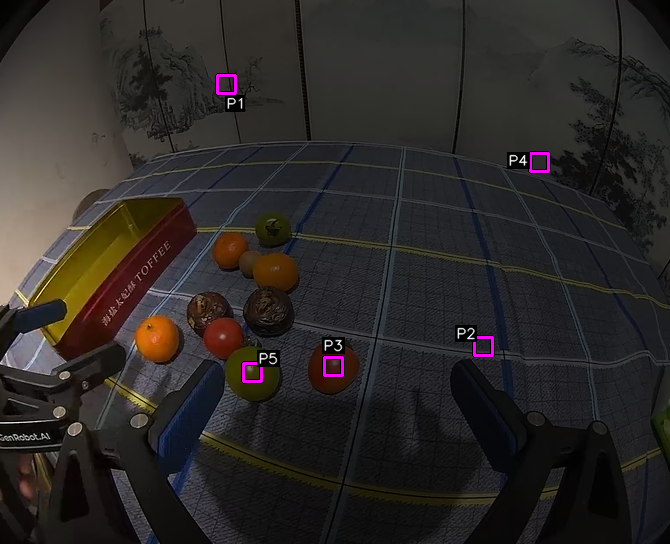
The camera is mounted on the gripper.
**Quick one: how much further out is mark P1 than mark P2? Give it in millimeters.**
760 millimetres.

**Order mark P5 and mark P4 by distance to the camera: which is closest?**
Mark P5.

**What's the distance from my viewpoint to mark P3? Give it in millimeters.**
155 millimetres.

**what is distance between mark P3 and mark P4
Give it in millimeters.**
874 millimetres.

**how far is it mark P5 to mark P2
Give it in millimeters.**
169 millimetres.

